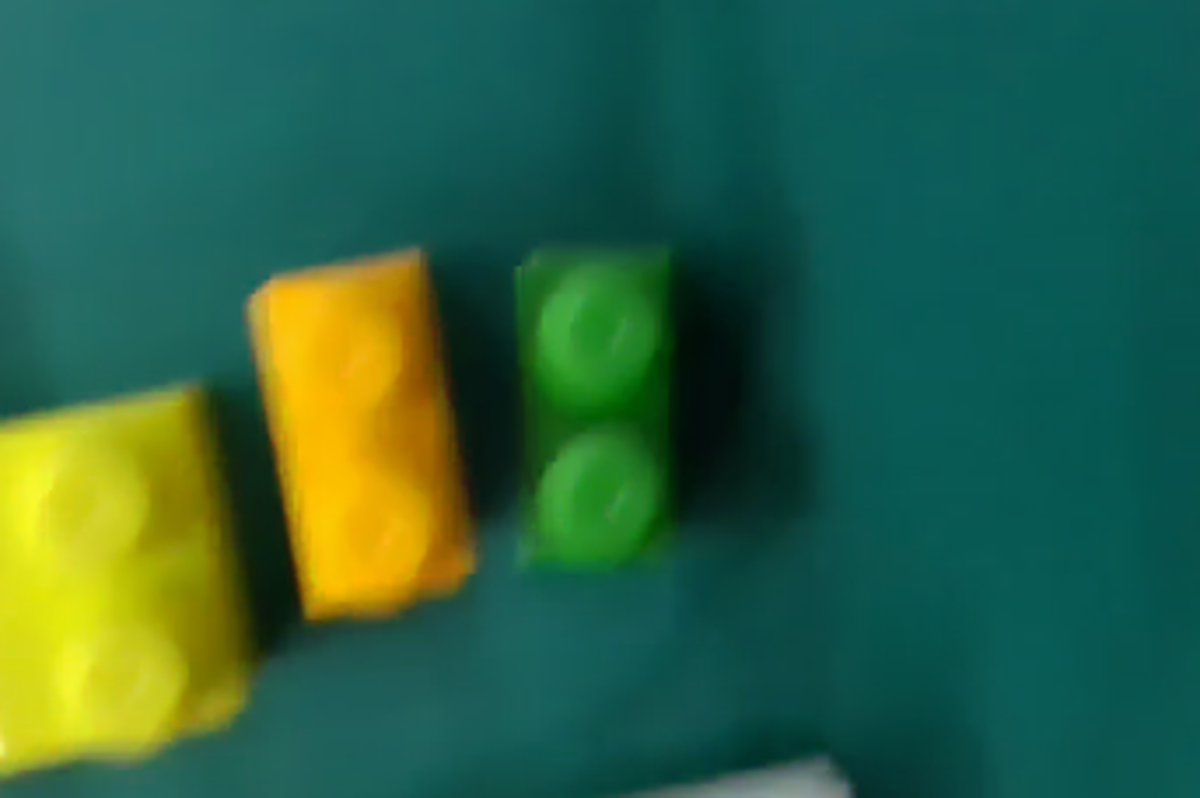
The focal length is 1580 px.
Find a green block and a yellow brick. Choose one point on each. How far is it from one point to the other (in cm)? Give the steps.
Green block: at (593, 288), depth ≈ 29.3 cm
Yellow brick: at (47, 516), depth ≈ 27.4 cm
Difference in the image plane ≈ 10.4 cm
Depth difference = 29.3 − 27.4 = 1.9 cm
Straight-line distance = √(difference in the image plane² + depth difference²) = √(10.4² + 1.9²) = 10.6 cm
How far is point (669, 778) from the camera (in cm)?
35.2
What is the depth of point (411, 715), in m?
0.345
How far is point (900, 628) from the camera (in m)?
0.348
